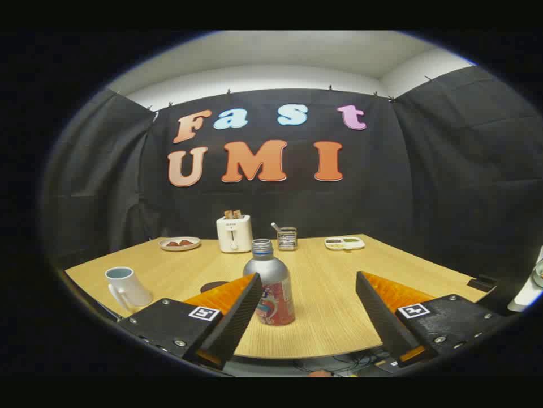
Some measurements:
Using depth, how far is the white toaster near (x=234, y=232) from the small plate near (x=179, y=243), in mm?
326
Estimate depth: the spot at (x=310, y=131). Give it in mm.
986
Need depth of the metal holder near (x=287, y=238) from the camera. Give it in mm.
766
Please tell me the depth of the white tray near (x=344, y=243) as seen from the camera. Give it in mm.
738
